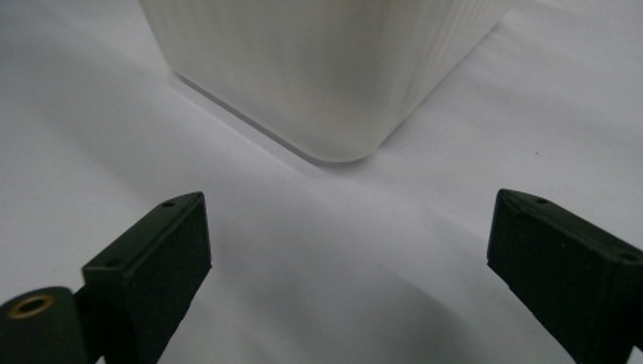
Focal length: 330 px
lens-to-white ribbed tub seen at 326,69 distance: 102 mm.
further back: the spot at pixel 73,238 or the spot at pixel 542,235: The spot at pixel 73,238.
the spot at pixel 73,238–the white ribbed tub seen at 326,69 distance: 110 mm.
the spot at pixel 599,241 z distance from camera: 63 mm.
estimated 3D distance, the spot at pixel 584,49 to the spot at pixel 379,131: 208 mm.
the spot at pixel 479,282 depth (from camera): 121 mm.
